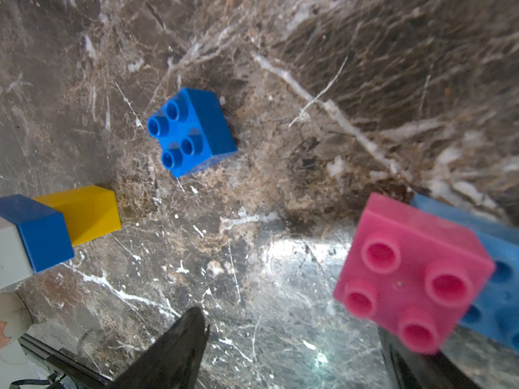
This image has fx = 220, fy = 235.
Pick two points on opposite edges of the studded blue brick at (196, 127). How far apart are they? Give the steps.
Real size ≈ 3.6 cm
Edge pixels: (159, 143), (223, 116)
Apparent size = √((223 − 159)² + (143 − 116)²) = 69 px
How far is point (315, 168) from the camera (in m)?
0.104
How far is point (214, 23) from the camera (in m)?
0.106
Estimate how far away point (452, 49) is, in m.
0.073
